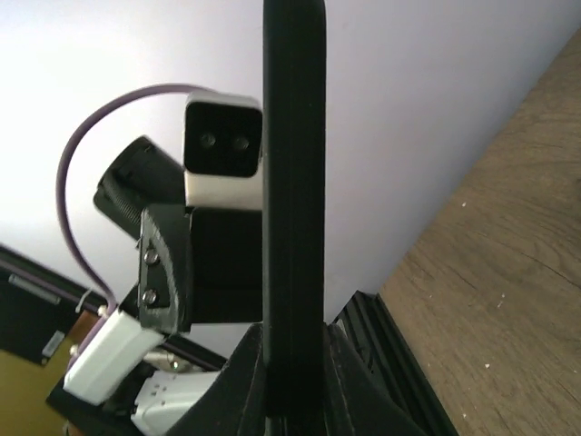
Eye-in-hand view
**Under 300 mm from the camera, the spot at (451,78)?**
No

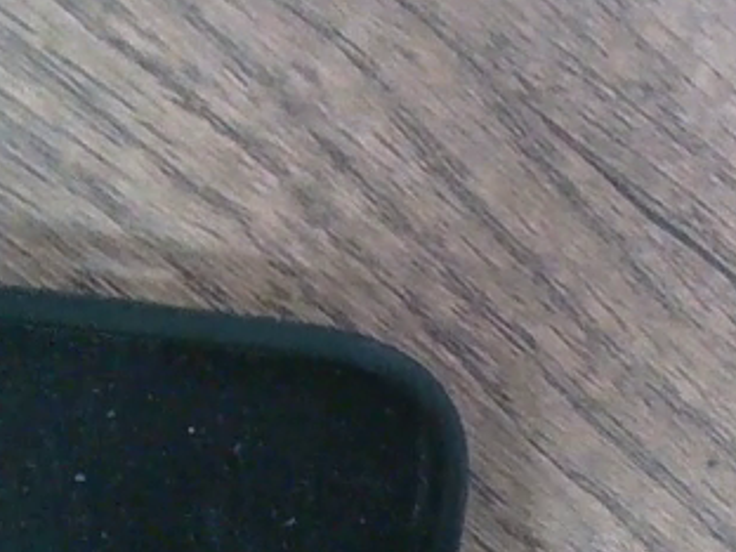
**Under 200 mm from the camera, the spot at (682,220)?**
Yes

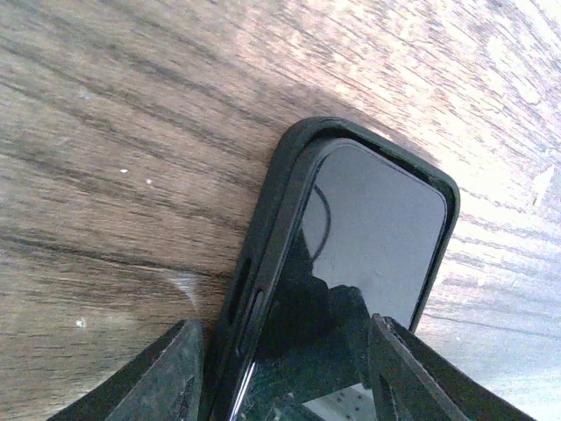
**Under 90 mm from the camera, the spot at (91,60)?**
Yes

